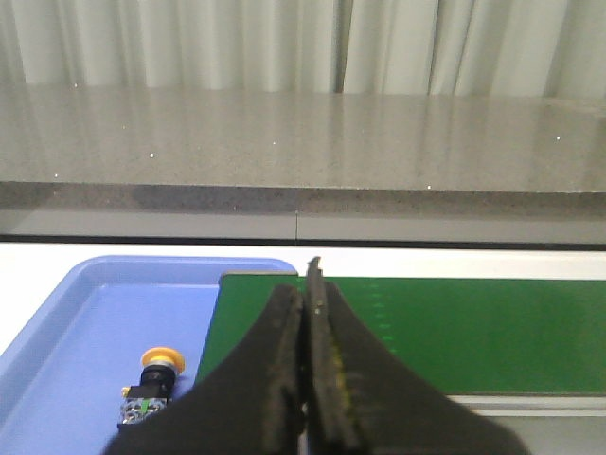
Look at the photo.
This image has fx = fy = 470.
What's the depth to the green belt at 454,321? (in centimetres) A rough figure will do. 42 centimetres.
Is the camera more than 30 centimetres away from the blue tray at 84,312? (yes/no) Yes.
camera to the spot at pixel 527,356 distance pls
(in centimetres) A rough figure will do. 38 centimetres.
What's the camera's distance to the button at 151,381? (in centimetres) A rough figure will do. 40 centimetres.
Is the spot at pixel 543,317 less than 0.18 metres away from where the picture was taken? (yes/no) No.
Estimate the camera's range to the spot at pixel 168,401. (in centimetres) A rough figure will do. 39 centimetres.
